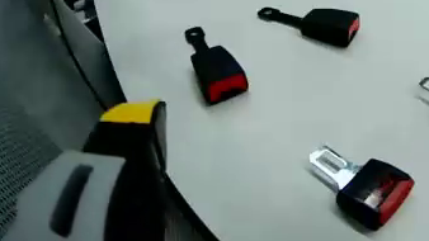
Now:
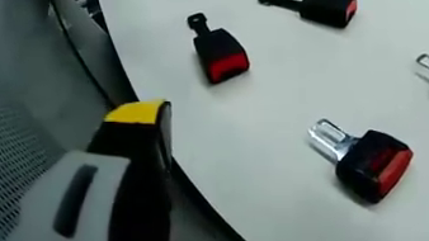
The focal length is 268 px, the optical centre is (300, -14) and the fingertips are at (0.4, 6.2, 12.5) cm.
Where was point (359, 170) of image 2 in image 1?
[360, 199]
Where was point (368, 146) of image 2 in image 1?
[370, 175]
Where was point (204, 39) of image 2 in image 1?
[202, 56]
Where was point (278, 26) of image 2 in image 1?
[278, 43]
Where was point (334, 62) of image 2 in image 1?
[335, 84]
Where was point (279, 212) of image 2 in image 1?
[278, 238]
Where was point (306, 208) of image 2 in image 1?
[304, 233]
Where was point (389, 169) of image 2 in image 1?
[389, 199]
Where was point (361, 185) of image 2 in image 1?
[360, 214]
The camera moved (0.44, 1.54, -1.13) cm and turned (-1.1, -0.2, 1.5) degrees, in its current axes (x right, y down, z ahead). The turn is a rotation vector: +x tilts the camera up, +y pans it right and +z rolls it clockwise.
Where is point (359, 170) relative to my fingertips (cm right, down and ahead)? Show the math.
Match in image 1: (360, 199)
Lens distortion: too large to triangulate
Estimated depth ≈ 15.4 cm
Right of the camera ≈ 4.2 cm
Down from the camera ≈ 13.1 cm
Offset = (right, down, depth) - fingertips = (4.2, 13.1, 15.4) - (0.4, 6.2, 12.5) = (3.8, 6.9, 2.9) cm
Between the fingers? no
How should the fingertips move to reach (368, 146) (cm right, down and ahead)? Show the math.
Match in image 1: (370, 175)
Lens distortion: too large to triangulate
Estimated depth ≈ 17.3 cm
Right of the camera ≈ 5.2 cm
Down from the camera ≈ 12.2 cm
Offset = (right, down, depth) - fingertips = (5.2, 12.2, 17.3) - (0.4, 6.2, 12.5) = (4.8, 6.0, 4.8) cm
Between the fingers? no
